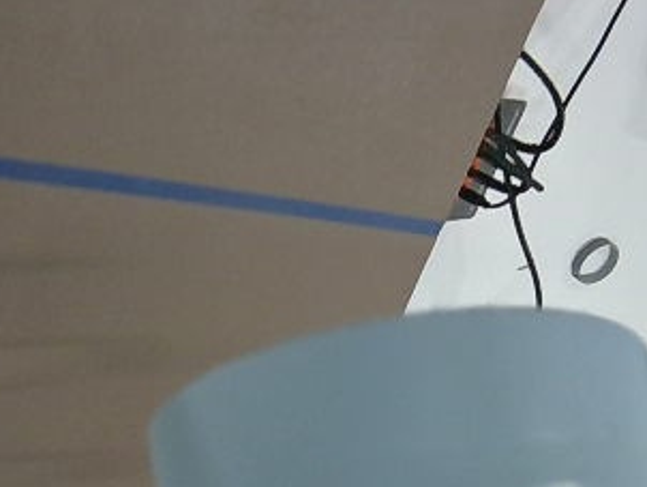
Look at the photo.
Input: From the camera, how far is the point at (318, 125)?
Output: 49.6 centimeters
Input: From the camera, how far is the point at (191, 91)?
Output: 45.3 centimeters
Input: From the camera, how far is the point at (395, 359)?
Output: 10.7 centimeters
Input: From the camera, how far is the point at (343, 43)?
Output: 47.9 centimeters
